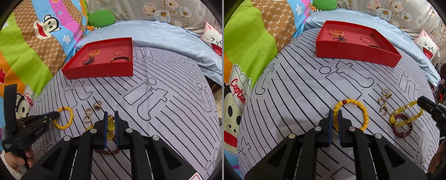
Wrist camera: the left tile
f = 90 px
Could you estimate how far point (55, 43) is from the camera in meters? No need to be exact.
0.33 meters
Could you work out the distance between point (112, 96) and point (169, 90) in meters? No need to be exact.
0.15 meters
Which of these two is further from the camera: point (112, 96), point (99, 84)?
point (99, 84)
which is deeper point (169, 90) or point (56, 73)
point (56, 73)
Point (51, 112) from point (56, 73), distance in meters? No need to be exact.
0.28 meters
